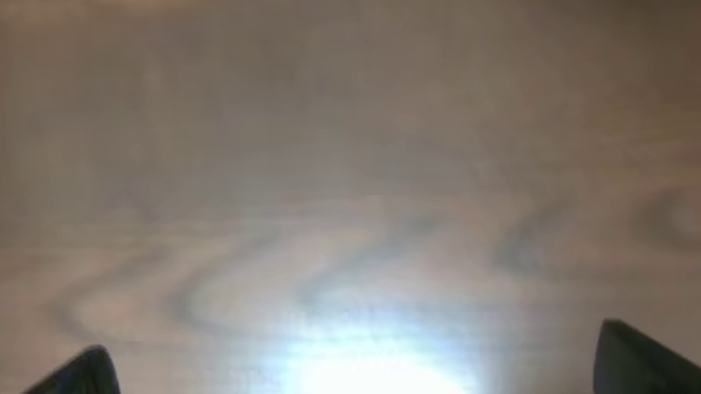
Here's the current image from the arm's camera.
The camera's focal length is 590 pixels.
The distance between the camera and pixel (238, 31) comes out to 16.5 inches.
From the viewpoint of this photo, pixel (592, 186) is 15.5 inches away.
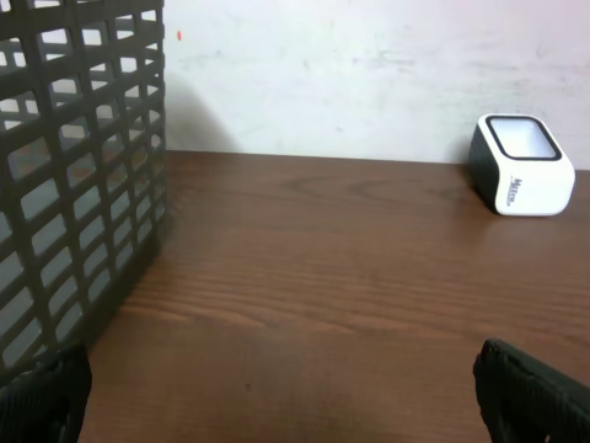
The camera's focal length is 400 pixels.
The distance between the camera and pixel (360, 380) comes out to 11.2 inches.
From the viewpoint of this photo, pixel (229, 294) is 14.0 inches away.
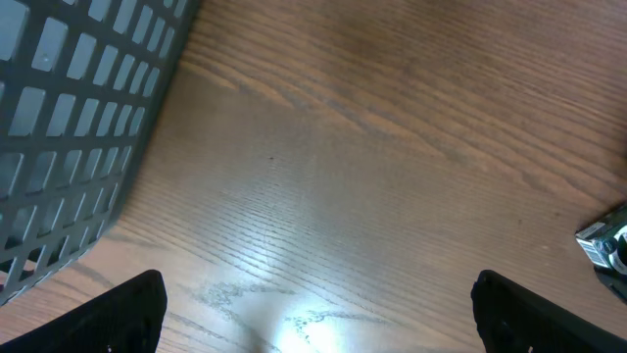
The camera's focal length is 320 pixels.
The distance between the camera and pixel (184, 202) comes out to 13.2 inches.
From the viewpoint of this photo, pixel (350, 266) is 13.1 inches away.
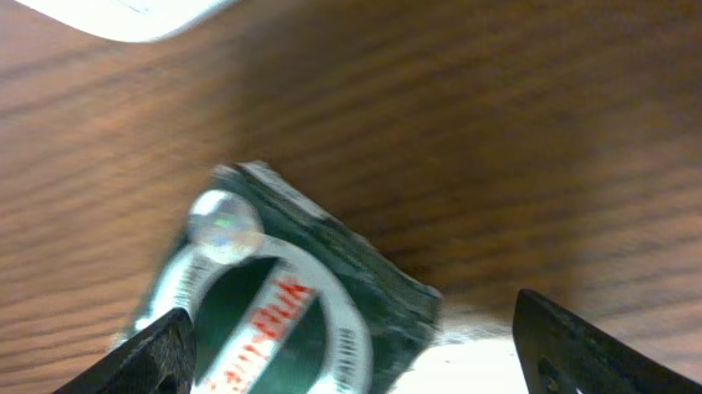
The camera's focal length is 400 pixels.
The distance between the camera and pixel (236, 330) comes out to 3.7 inches.
From the viewpoint of this photo, pixel (451, 11) is 4.0 inches away.
